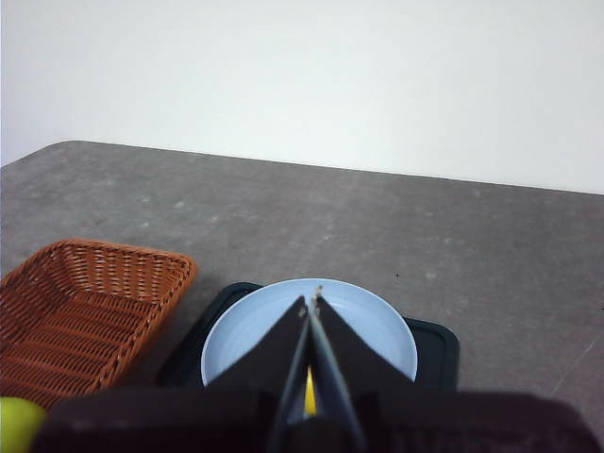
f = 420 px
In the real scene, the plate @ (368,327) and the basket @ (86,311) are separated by thirty-one centimetres, point to point.
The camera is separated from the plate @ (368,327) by forty-four centimetres.
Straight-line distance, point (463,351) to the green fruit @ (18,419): thirty-nine centimetres.
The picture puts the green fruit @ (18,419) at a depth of thirty-one centimetres.
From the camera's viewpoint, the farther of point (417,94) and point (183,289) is point (417,94).
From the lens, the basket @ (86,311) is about forty-eight centimetres away.
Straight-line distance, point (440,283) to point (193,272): twenty-nine centimetres.
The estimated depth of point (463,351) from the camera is forty-three centimetres.
